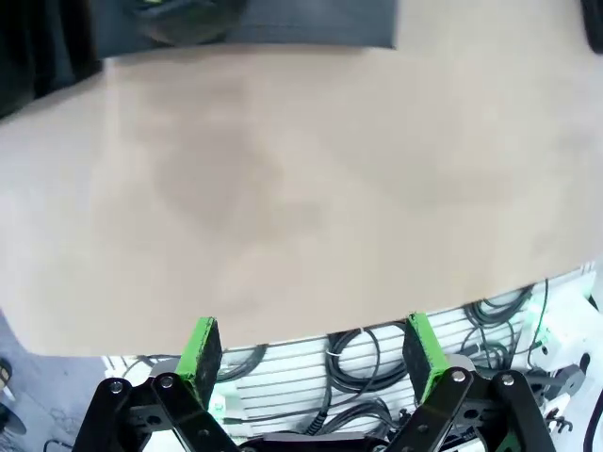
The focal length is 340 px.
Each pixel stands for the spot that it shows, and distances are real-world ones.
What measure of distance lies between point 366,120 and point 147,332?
12.29 inches

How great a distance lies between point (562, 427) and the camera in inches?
25.72

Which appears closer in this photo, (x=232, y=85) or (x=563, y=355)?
(x=232, y=85)

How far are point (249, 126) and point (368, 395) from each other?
1.802 ft

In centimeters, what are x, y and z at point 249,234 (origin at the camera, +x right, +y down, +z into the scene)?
(-4.7, 0.5, 31.0)

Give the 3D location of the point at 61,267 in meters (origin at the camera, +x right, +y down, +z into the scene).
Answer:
(-0.254, 0.042, 0.299)

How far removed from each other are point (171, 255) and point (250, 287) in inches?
3.24

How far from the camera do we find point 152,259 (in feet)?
1.008

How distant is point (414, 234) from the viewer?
33.0 cm

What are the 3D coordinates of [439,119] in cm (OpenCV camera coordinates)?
(13.1, -10.3, 29.1)

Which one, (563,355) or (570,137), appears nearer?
(570,137)

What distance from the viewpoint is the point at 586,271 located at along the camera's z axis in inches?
22.92

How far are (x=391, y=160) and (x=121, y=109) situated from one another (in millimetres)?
247

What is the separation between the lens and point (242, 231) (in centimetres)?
30.8

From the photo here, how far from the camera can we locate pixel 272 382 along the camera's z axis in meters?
0.560

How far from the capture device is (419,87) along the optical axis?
0.279 m

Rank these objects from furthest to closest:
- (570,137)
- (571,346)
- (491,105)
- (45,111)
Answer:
(571,346)
(570,137)
(491,105)
(45,111)

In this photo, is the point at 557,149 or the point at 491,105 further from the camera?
the point at 557,149

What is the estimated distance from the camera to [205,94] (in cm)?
26.2

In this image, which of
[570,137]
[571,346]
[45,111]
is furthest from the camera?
[571,346]

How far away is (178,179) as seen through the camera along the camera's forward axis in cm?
28.5

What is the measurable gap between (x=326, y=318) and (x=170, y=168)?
218 mm

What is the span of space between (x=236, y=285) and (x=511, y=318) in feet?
1.831
